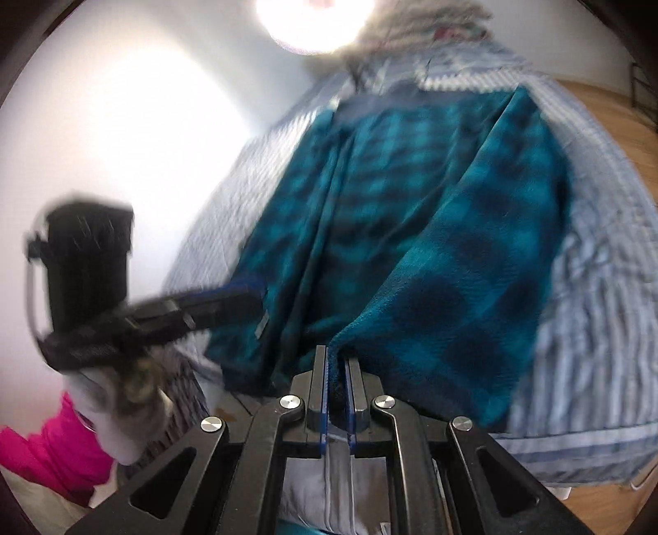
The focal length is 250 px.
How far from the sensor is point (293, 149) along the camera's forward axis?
556mm

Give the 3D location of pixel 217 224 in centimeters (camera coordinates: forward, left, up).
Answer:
(54.1, 26.5, 14.0)

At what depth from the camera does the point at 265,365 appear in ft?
0.879

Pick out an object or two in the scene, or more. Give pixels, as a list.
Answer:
- bed cover (592, 312)

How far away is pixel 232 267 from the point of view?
41.0 centimetres

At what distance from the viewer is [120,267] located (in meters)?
0.161

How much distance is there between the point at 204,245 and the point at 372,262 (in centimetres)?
42.5

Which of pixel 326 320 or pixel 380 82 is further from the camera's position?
pixel 380 82

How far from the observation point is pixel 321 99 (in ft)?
2.558

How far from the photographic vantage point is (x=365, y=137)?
15.45 inches

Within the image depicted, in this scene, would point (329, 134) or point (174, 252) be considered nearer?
point (329, 134)

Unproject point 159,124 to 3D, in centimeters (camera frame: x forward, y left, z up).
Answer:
(48.7, 48.5, 45.3)

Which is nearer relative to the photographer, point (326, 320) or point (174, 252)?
point (326, 320)

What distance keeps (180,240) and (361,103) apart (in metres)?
0.592

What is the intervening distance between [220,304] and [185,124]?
29.20 inches

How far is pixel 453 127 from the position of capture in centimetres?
29.2

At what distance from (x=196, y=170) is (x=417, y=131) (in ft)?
2.038

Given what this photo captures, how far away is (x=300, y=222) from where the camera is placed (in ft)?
1.145
